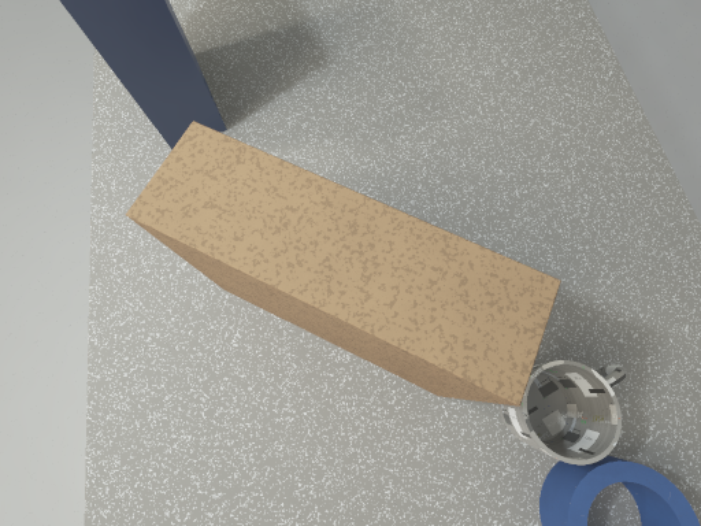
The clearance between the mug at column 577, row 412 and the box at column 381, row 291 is 4.7 cm.
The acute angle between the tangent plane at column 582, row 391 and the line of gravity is 5°.
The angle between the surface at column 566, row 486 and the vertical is 0°.
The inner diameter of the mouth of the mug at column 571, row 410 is 7.2 cm.
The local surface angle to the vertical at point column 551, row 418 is 90°.
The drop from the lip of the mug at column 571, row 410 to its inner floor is 6.5 cm.
